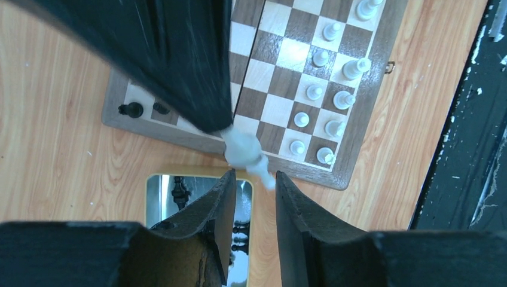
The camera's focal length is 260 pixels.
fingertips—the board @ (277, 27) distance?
19 centimeters.
